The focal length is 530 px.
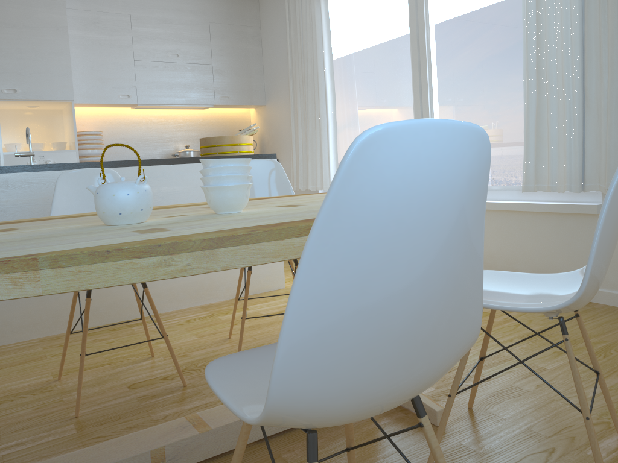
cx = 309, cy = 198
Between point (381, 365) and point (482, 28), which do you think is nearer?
point (381, 365)

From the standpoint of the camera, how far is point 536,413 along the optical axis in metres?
1.74

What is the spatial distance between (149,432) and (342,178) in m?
1.26

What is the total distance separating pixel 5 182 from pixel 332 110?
9.06ft

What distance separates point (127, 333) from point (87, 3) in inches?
133

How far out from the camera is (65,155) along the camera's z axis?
465cm

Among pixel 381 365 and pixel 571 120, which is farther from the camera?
pixel 571 120

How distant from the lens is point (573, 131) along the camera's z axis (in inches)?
112

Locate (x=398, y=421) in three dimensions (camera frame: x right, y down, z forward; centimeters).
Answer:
(29, 73, 174)

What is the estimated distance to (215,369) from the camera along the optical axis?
1.01 meters

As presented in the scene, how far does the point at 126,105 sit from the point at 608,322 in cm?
444

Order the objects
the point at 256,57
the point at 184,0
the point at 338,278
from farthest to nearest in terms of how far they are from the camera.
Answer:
the point at 256,57
the point at 184,0
the point at 338,278

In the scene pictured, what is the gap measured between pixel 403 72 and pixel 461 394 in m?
2.84

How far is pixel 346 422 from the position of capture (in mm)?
809

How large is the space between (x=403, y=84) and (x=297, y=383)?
12.2 ft

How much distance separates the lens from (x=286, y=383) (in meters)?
0.72

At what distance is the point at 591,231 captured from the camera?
9.59 ft

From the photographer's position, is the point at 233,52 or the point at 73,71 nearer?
the point at 73,71

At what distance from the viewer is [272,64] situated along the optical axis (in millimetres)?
5709

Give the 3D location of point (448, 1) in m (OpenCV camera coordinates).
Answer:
(0.98, -1.38, 3.74)

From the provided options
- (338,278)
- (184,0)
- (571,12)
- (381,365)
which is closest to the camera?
(338,278)

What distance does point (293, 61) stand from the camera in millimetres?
5231

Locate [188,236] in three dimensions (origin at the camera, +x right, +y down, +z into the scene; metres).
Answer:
(-0.23, 0.07, 1.03)
